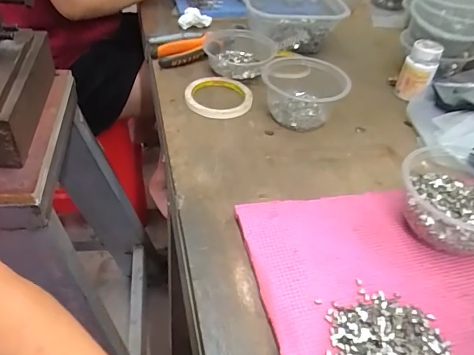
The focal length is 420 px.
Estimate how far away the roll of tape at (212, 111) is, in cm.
62.0
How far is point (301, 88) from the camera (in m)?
0.566
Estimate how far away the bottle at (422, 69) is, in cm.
62.8
